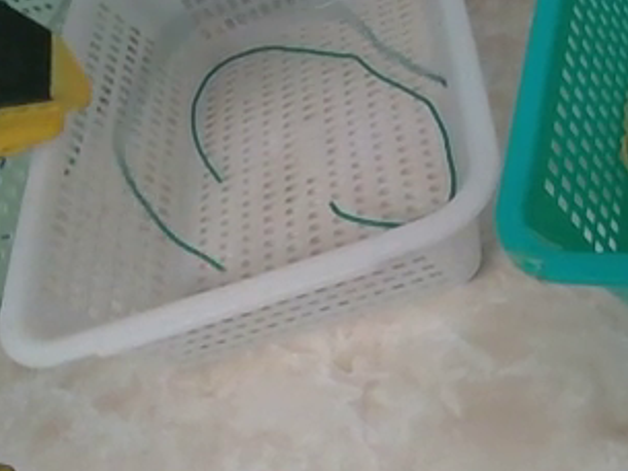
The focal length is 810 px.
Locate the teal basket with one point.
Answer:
(567,231)

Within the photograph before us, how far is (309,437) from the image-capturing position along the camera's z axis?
0.43 m

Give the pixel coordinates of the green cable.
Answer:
(301, 50)

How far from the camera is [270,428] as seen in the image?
44.7 centimetres

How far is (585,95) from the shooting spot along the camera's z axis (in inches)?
14.88

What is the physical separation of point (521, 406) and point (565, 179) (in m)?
0.11

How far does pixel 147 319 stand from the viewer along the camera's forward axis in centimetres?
38.2

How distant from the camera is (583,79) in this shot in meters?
0.38

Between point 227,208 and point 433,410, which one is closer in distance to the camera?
point 433,410

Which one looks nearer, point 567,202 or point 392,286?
point 567,202

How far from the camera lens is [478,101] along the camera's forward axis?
14.19 inches

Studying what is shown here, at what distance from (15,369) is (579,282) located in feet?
1.33

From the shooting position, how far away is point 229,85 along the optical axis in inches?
24.28

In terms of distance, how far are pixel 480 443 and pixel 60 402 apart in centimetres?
27.5

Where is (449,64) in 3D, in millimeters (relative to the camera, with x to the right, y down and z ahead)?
(67, -85, 394)

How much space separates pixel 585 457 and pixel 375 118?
258mm

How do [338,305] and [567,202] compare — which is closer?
[567,202]

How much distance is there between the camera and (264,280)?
0.36 m

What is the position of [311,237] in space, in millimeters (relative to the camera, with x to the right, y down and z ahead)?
(0, 1, 498)
